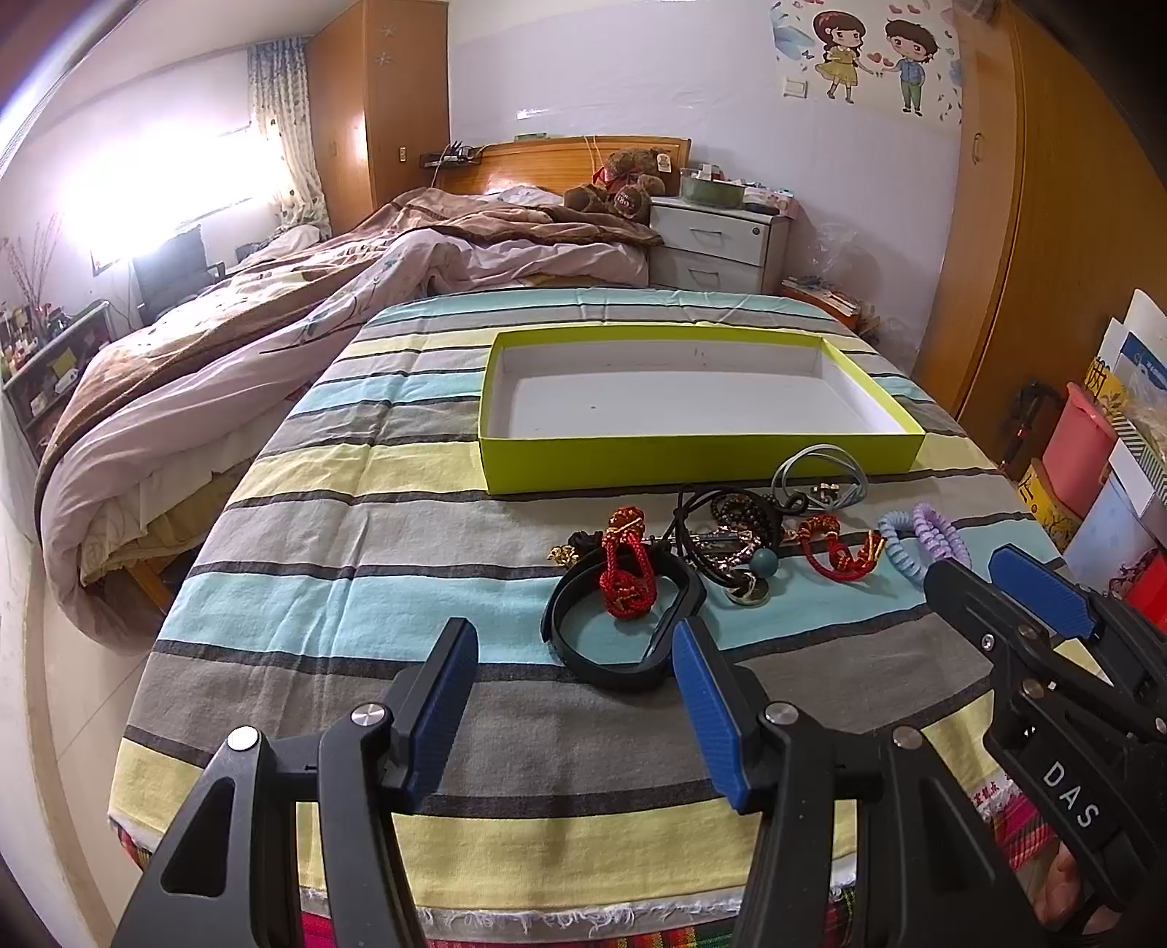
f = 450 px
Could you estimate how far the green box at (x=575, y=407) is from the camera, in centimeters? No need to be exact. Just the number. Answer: 29
